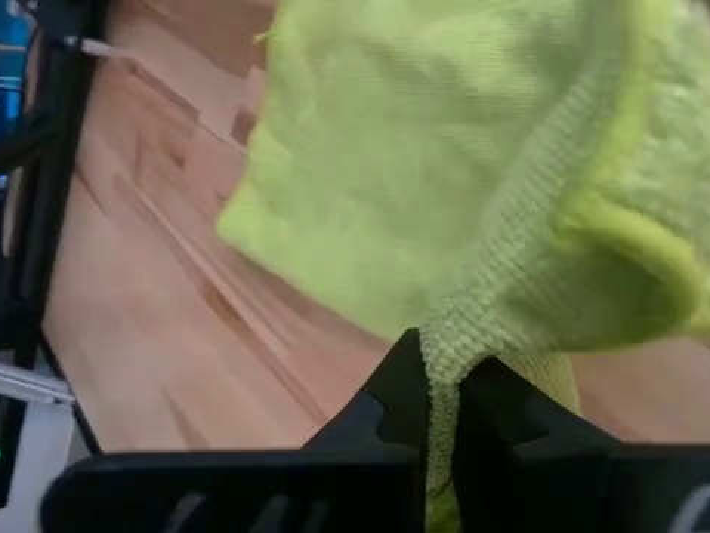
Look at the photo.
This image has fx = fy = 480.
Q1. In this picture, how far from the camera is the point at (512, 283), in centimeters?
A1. 8.7 cm

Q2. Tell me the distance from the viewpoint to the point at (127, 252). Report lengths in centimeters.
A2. 39.9 cm

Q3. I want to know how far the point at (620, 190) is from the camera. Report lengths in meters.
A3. 0.080 m

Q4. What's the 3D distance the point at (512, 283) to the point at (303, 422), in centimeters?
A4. 19.9 cm

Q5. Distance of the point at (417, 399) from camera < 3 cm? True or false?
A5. False

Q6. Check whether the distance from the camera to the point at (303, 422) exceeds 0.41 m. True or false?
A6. False

